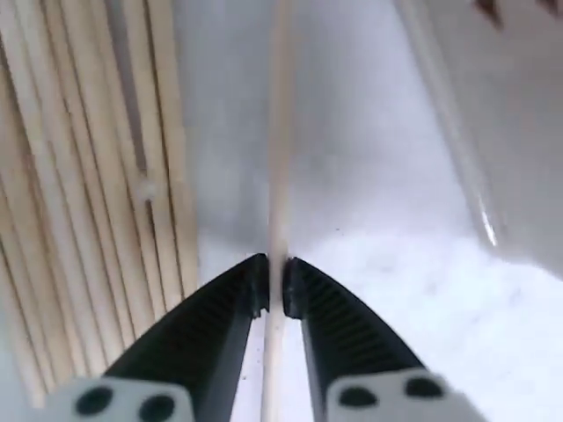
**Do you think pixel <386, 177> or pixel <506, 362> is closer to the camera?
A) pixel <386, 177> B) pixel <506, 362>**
A

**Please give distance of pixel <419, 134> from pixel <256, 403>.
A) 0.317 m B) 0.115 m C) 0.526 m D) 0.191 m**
B

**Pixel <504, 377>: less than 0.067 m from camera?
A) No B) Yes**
A

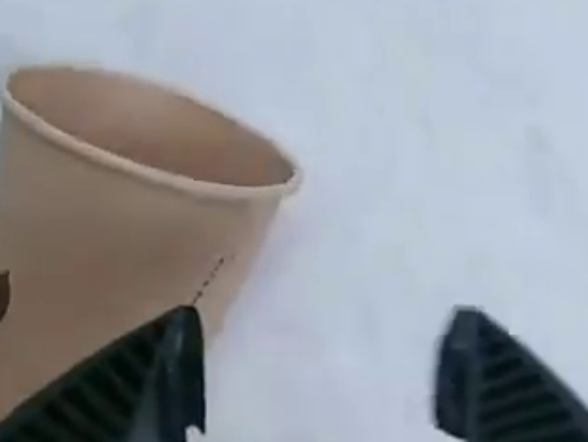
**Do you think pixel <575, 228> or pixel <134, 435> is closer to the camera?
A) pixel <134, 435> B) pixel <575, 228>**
A

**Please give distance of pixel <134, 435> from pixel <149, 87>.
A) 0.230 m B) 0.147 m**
B

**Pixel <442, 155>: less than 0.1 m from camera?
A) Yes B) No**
B

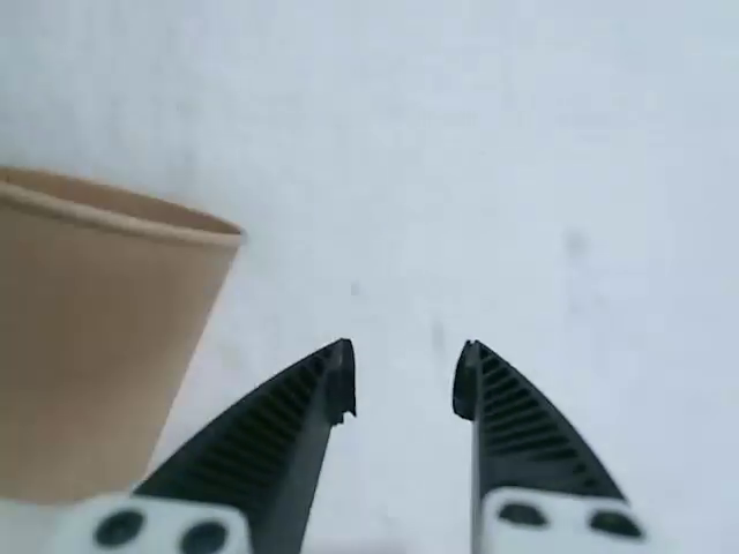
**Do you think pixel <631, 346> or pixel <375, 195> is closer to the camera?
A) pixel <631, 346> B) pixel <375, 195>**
B

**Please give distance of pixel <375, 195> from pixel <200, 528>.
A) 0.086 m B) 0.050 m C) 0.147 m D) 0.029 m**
C

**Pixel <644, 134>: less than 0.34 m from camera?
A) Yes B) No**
A

